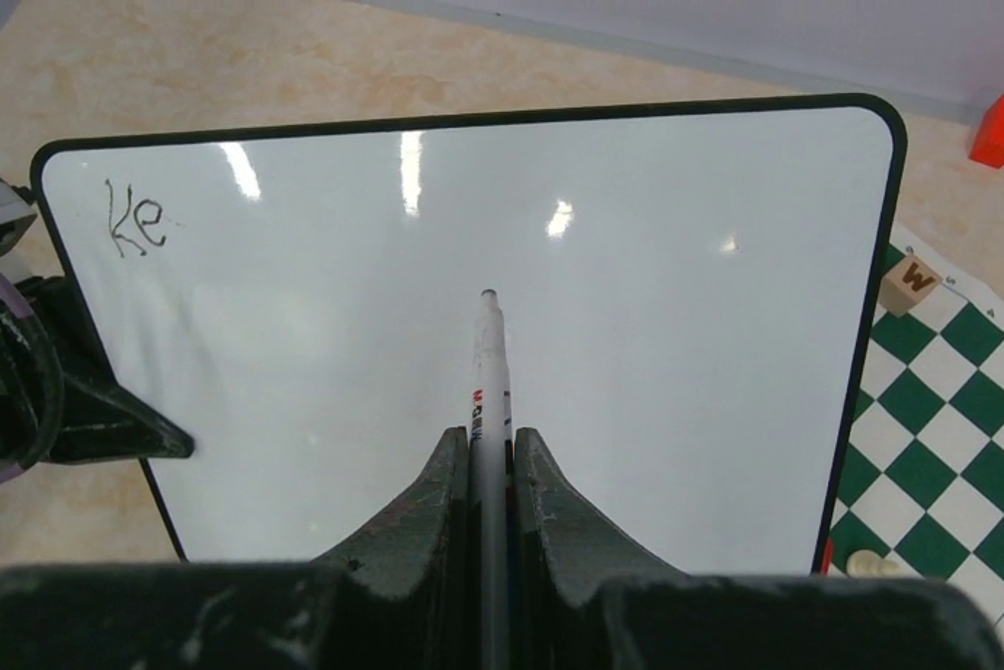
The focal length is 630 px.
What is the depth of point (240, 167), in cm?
30.0
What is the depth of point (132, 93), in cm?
60.3
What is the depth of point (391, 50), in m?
0.60
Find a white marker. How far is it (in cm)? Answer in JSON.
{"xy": [490, 410], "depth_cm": 14.3}
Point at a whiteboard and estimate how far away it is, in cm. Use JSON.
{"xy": [670, 228], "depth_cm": 29.6}
